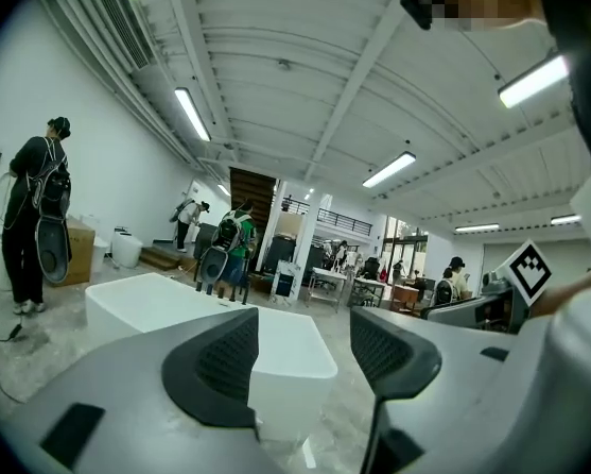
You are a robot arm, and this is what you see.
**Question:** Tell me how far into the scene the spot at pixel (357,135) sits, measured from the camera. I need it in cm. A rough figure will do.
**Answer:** 202 centimeters

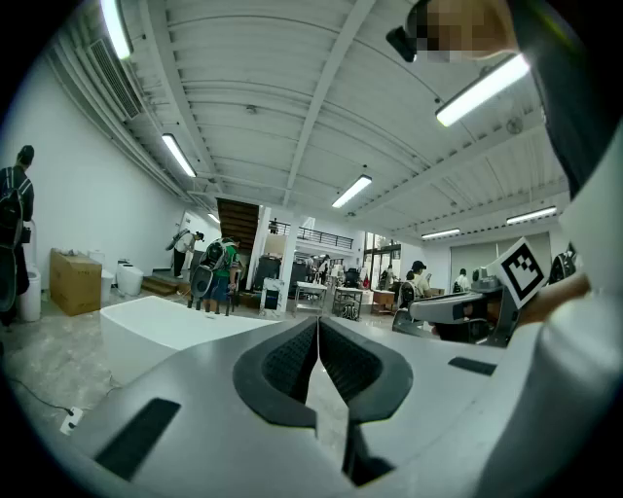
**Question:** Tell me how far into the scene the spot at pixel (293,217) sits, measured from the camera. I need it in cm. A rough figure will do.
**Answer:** 392 centimeters

